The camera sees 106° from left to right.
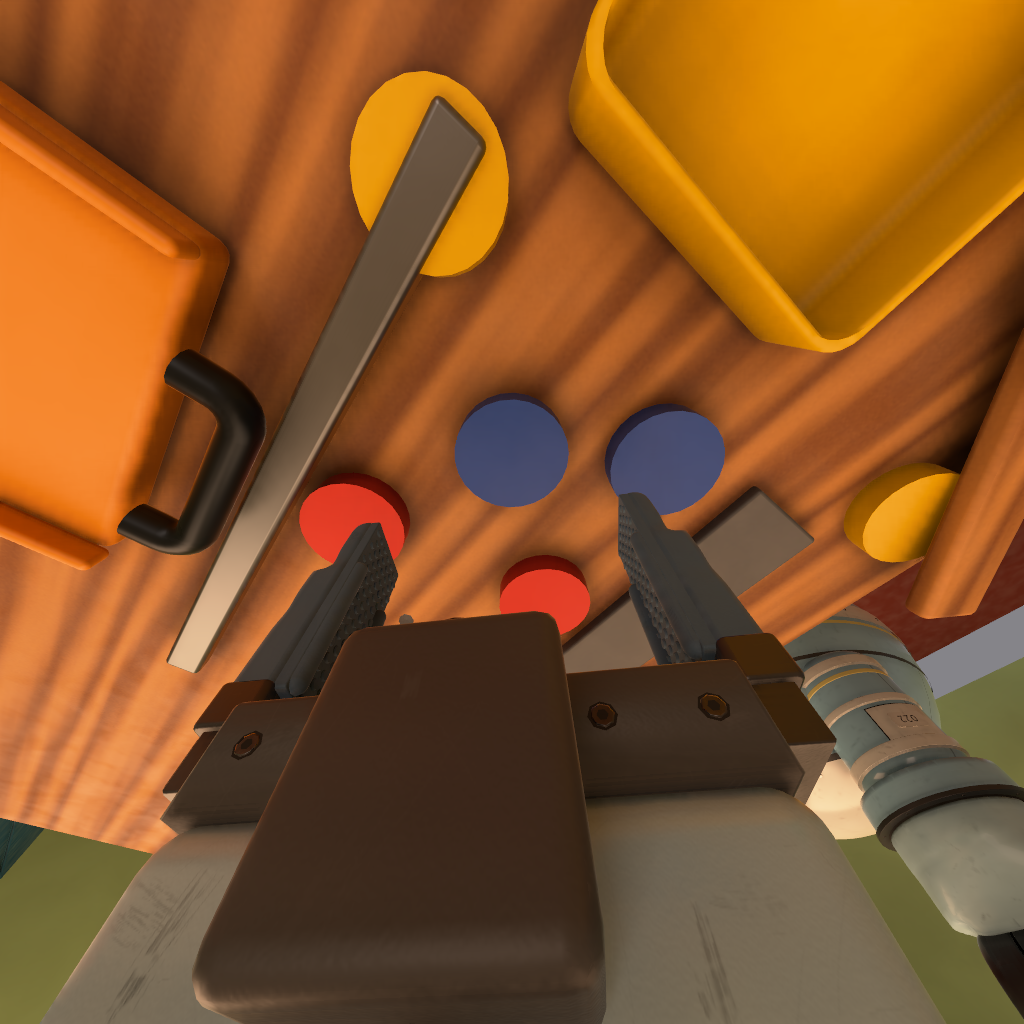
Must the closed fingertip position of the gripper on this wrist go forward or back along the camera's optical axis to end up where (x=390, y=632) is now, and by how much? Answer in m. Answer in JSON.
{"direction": "back", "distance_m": 0.103}

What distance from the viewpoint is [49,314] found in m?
0.137

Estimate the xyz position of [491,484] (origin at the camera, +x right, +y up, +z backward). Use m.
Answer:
(-0.010, 0.013, -0.181)

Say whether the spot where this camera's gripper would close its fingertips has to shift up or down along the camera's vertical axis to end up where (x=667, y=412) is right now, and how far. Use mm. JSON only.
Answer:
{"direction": "up", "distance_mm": 53}

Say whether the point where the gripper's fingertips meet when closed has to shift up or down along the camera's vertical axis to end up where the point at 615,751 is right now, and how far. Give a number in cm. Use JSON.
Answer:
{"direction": "down", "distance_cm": 2.6}

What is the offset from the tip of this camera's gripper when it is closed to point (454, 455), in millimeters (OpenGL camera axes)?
(-24, 38, -30)

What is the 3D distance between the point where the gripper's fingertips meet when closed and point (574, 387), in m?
0.075

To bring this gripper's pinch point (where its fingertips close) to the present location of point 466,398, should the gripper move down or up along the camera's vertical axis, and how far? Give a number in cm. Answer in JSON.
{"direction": "up", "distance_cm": 6.2}

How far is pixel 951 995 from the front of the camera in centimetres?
132.7

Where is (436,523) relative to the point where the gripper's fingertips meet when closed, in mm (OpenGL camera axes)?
(-37, 4, -49)

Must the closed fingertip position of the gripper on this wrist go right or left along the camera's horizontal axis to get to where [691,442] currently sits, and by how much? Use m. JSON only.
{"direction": "right", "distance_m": 0.084}

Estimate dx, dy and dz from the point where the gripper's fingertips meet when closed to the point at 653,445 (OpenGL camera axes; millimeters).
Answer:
(68, 40, -14)

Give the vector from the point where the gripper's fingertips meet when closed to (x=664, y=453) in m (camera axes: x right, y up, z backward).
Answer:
(0.073, 0.037, -0.016)

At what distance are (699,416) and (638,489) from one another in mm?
41

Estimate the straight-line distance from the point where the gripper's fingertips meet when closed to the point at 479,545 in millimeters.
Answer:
59

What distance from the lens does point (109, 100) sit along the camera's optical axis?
0.412 ft

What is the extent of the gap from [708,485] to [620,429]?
0.050 metres

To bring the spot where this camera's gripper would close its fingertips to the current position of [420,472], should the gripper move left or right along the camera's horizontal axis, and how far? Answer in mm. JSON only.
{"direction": "left", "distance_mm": 42}

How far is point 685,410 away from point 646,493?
0.134 feet

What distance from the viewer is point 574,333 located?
161 mm
